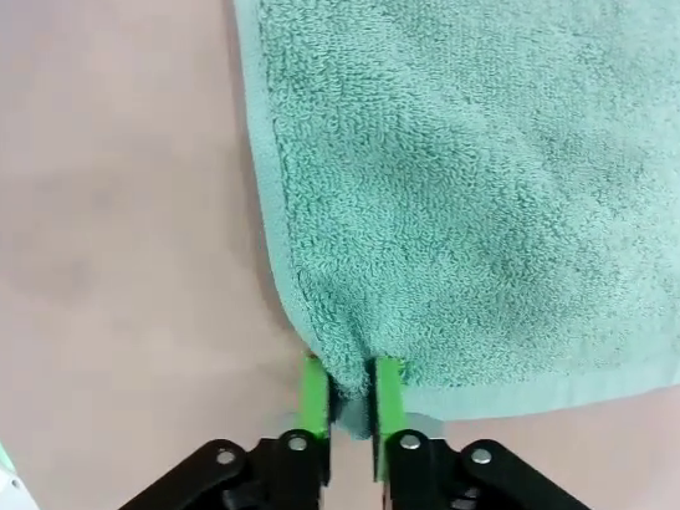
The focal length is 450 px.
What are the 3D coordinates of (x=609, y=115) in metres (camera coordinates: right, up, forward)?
(0.088, 0.046, 0.124)

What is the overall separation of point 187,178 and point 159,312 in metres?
0.05

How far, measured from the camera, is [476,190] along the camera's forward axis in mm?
129

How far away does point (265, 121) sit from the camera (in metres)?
0.12

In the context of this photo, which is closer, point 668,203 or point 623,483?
point 668,203

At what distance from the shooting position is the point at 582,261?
138mm

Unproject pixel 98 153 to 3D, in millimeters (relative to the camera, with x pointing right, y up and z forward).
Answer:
(-76, 32, 126)

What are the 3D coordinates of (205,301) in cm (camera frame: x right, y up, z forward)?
(-4.4, -1.5, 14.4)

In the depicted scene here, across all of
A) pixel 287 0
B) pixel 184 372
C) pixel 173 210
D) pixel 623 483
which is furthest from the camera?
pixel 623 483

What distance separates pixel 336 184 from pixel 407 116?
0.094ft

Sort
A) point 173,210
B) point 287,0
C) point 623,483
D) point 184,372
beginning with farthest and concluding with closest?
1. point 623,483
2. point 184,372
3. point 173,210
4. point 287,0

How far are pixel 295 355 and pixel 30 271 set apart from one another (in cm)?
10.4

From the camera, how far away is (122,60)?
11.7 cm

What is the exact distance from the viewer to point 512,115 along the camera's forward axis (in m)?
0.12

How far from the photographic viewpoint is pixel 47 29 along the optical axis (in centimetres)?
11.1

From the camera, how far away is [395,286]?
0.464ft

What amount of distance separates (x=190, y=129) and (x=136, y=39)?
34mm

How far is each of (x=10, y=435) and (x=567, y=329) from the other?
25.6 centimetres

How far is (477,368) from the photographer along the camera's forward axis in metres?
0.15

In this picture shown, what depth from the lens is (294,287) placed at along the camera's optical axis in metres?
0.14

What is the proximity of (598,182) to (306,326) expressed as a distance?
0.11m

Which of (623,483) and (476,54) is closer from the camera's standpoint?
(476,54)
